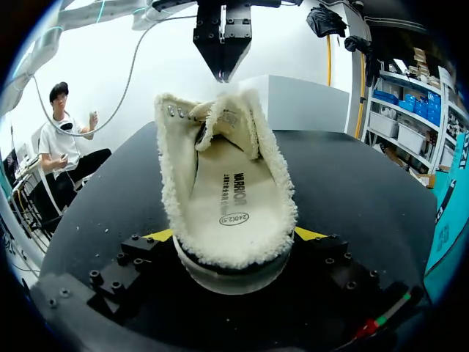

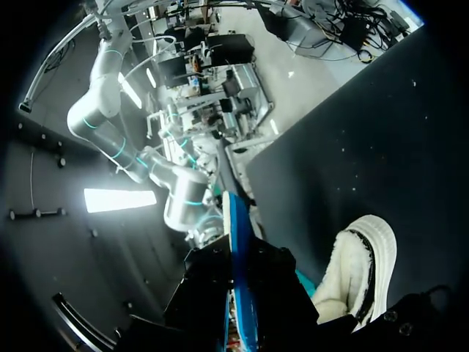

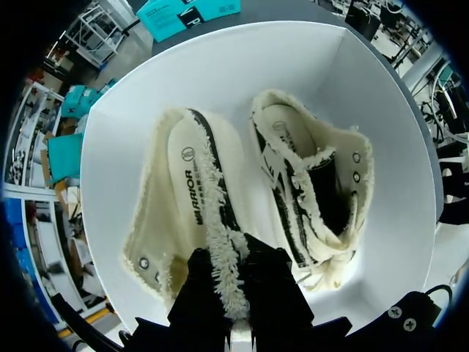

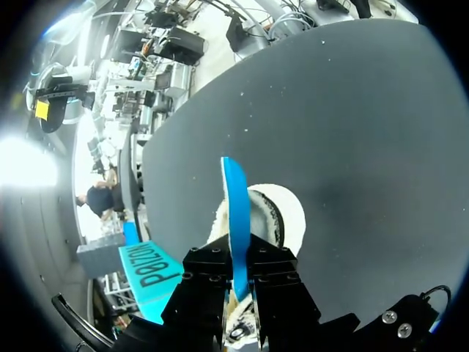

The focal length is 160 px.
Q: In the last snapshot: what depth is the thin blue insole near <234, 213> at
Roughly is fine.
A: about 87 mm
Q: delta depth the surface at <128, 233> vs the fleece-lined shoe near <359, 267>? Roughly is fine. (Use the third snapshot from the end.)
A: about 2340 mm
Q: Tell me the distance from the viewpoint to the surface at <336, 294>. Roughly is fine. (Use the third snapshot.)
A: about 162 mm
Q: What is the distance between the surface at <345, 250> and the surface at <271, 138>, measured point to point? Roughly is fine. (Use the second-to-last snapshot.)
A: about 123 mm
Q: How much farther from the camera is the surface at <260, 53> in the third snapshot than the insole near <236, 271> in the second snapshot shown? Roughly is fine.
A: 35 mm
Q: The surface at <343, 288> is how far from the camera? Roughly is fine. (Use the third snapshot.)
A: about 161 mm
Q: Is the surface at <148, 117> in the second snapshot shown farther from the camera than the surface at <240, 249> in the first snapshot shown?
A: yes
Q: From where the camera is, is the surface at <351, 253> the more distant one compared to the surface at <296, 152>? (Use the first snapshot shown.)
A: no
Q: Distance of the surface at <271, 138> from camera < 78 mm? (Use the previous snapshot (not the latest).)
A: no
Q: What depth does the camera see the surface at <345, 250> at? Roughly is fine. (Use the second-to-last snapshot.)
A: about 99 mm
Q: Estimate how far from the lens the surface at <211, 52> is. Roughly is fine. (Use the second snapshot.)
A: about 1398 mm
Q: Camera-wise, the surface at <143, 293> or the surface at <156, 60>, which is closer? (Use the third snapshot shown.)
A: the surface at <156, 60>
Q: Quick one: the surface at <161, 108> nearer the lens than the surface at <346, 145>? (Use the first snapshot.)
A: yes
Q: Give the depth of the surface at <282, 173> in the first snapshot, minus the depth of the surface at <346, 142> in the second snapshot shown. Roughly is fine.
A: -60 mm
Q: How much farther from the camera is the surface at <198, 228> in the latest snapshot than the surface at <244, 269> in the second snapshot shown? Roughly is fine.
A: 185 mm
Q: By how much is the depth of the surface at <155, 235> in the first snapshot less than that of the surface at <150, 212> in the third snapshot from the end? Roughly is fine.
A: 3424 mm
